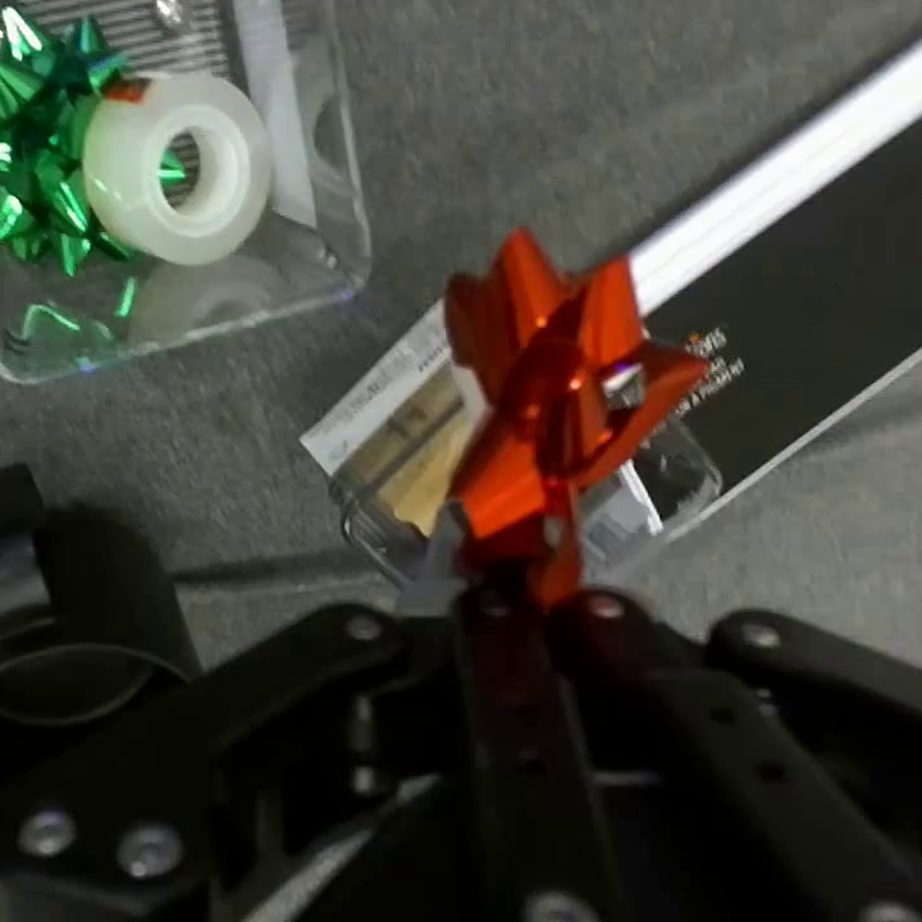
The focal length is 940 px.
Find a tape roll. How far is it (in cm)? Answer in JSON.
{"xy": [186, 104], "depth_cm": 26.5}
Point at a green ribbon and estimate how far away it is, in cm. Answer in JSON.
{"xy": [16, 129], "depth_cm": 26.5}
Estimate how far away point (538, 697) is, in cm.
9.9
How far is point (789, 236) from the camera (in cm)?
37.3
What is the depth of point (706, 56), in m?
0.34
